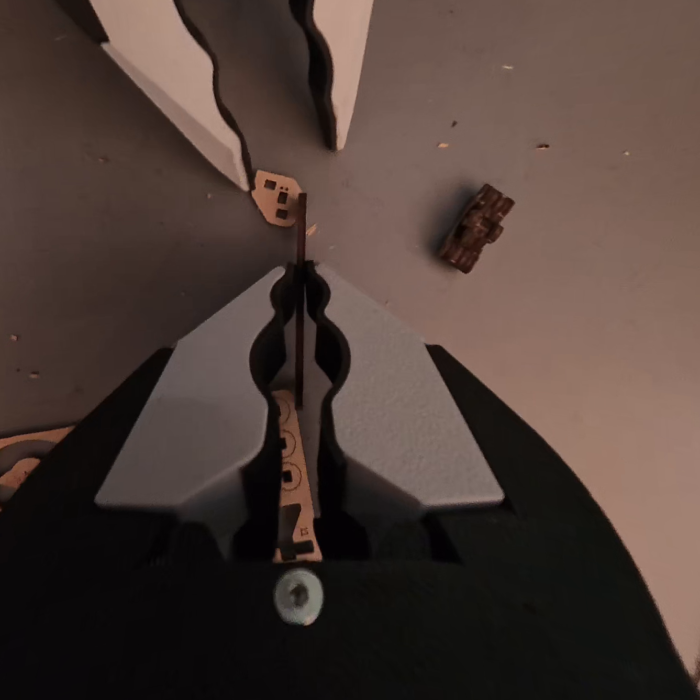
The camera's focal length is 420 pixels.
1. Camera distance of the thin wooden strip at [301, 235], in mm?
about 150mm
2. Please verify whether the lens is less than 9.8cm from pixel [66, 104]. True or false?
false
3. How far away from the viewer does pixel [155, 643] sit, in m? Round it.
about 0.05m
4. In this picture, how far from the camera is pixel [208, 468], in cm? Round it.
about 7cm
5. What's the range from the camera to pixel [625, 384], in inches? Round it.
about 7in
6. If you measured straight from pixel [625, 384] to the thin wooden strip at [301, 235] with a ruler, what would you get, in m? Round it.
about 0.14m
